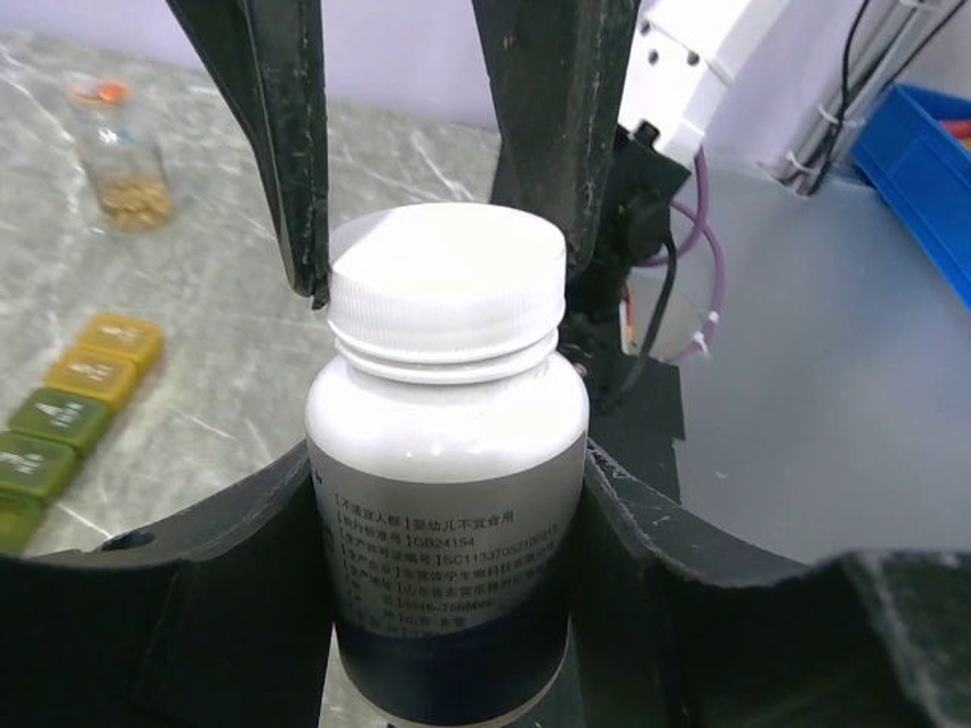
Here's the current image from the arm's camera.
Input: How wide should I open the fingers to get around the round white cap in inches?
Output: 1.4
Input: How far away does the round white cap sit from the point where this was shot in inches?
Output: 3.2
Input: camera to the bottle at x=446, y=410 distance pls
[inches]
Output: 3.4
